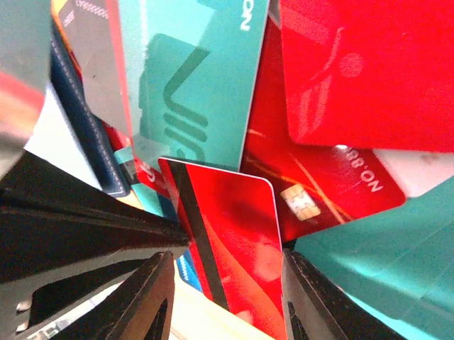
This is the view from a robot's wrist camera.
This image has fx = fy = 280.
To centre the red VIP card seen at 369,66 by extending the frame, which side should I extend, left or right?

right

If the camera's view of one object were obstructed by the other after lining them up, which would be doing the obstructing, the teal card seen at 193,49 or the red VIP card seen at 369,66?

the red VIP card

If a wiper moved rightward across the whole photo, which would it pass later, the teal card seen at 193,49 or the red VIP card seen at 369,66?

the red VIP card

